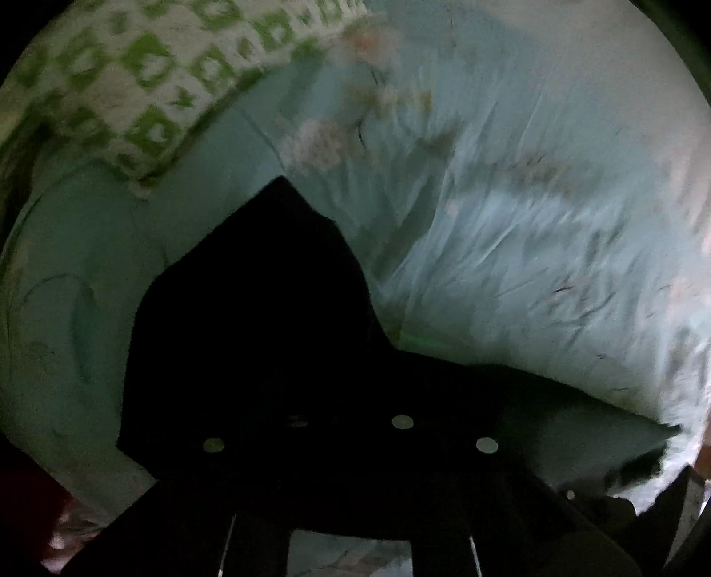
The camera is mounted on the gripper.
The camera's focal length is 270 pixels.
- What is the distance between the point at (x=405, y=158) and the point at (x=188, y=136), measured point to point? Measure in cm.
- 19.5 cm
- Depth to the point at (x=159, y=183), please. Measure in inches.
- 7.3 in
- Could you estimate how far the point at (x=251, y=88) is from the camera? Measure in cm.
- 19.8 cm
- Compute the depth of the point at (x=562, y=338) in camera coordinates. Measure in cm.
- 19.5 cm
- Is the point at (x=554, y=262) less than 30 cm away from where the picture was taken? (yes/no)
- yes
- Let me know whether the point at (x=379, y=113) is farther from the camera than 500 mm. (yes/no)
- no
